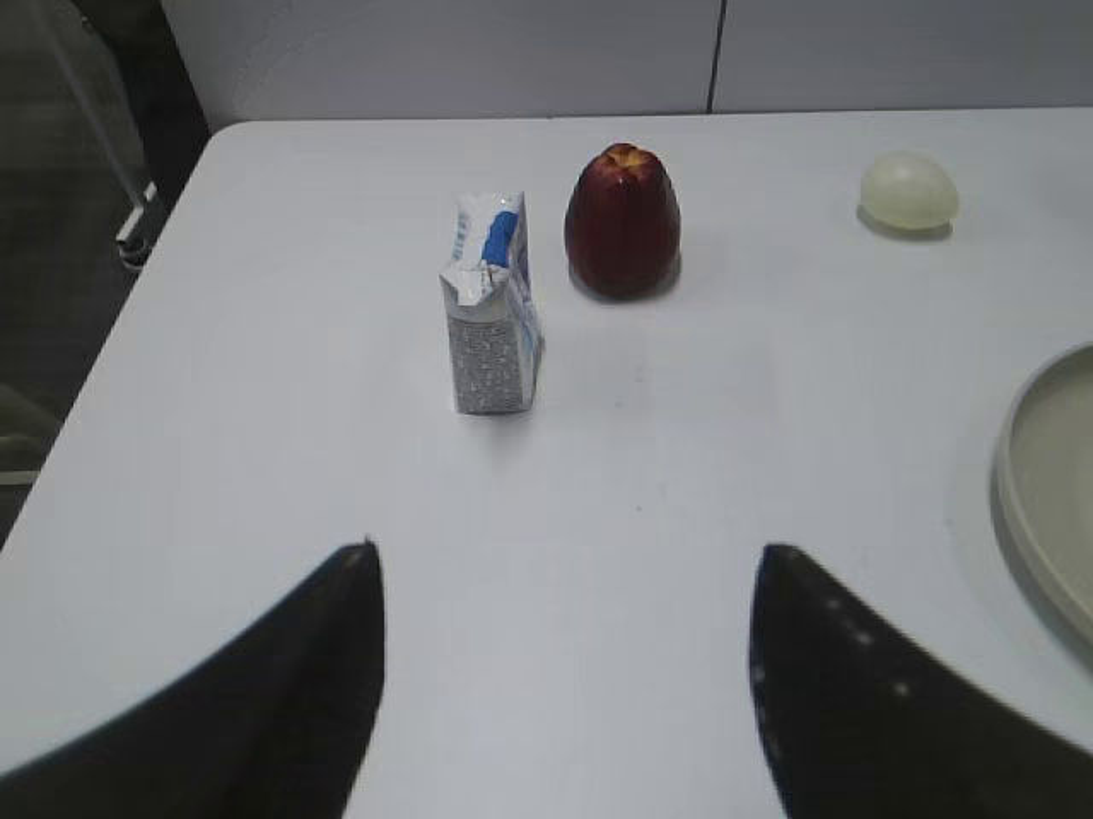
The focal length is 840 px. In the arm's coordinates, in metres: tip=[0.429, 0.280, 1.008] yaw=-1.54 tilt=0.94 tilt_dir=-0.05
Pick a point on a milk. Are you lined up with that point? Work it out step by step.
Milk: pixel (494, 307)
Going straight down, the gripper lands at: (491, 808)
Gap right in the picture ≈ -0.011 m
Gap up in the picture ≈ 0.191 m
Picture right, in the arm's axes = (cos(yaw), sin(yaw)) = (cos(-1.54), sin(-1.54)) = (0.031, -1.000)
Picture up, in the arm's axes = (-sin(yaw), cos(yaw)) = (1.000, 0.031)
Move = gap right * picture right + gap up * picture up = -0.011 * (0.031, -1.000) + 0.191 * (1.000, 0.031) = (0.191, 0.017) m
Target = tip + move = (0.429, 0.280) + (0.191, 0.017) = (0.620, 0.297) m
Distance to move = sqrt(0.191^2 + 0.017^2) = 0.192 m
Lined up (within 0.02 m)? 0.192 >= 0.02, so no
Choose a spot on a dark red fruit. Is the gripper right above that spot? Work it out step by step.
Dark red fruit: pixel (624, 219)
Going straight down, the gripper lands at: (491, 808)
Gap right in the picture ≈ 0.053 m
Gap up in the picture ≈ 0.269 m
Picture right, in the arm's axes = (cos(yaw), sin(yaw)) = (cos(-1.54), sin(-1.54)) = (0.031, -1.000)
Picture up, in the arm's axes = (-sin(yaw), cos(yaw)) = (1.000, 0.031)
Move = gap right * picture right + gap up * picture up = 0.053 * (0.031, -1.000) + 0.269 * (1.000, 0.031) = (0.271, -0.045) m
Target = tip + move = (0.429, 0.280) + (0.271, -0.045) = (0.700, 0.235) m
Distance to move = sqrt(0.271^2 + (-0.045)^2) = 0.275 m
Lined up (within 0.02 m)? 0.275 >= 0.02, so no
